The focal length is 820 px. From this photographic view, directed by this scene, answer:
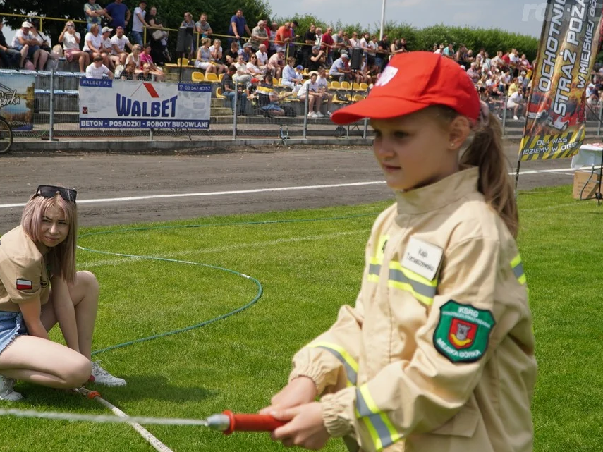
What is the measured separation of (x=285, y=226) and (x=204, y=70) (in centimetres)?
1749

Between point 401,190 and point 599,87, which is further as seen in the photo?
point 599,87

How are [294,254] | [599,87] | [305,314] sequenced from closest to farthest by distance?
[305,314] → [294,254] → [599,87]

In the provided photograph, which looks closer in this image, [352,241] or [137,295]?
[137,295]

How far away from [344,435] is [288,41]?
100ft

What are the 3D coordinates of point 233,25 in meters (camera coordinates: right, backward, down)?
(-2.59, -31.04, -7.59)

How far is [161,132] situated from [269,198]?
7.65 meters

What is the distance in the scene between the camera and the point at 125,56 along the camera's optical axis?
932 inches

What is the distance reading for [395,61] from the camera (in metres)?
2.44

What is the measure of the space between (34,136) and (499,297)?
17.9 m

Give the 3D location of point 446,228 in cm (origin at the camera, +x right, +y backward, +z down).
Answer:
(39, -218, 1)

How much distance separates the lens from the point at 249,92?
77.7 feet

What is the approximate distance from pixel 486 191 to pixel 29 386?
3.72m

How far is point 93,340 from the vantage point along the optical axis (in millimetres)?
6056

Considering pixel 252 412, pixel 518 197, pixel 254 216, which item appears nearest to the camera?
pixel 252 412

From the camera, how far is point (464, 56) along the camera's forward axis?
40588 mm

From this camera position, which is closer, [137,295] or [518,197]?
[137,295]

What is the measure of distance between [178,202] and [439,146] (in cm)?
1083

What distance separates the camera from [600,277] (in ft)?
28.5

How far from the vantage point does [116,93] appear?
1936 cm

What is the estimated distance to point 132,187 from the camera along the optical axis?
14.1 m

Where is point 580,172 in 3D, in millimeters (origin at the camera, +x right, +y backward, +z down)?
(4994, -14799, -961)

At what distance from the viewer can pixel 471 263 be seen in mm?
2111
